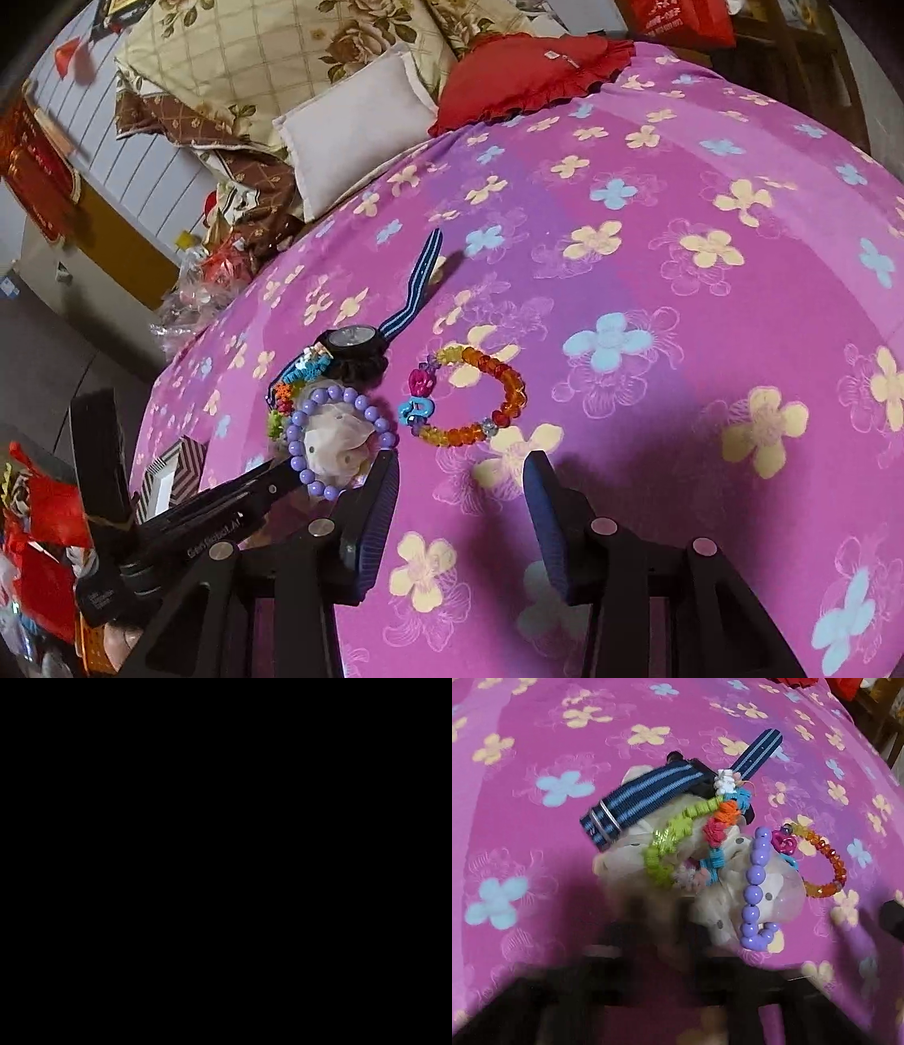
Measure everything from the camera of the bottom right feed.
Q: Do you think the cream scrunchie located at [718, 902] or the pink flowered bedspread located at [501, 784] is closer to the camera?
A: The cream scrunchie.
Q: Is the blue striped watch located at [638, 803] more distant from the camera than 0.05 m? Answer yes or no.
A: Yes.
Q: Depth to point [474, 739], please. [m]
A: 0.157 m.
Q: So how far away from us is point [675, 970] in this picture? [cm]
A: 12.7 cm.
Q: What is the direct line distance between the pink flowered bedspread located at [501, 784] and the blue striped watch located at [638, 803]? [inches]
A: 4.8 in.
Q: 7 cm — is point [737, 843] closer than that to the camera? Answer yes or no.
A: No.
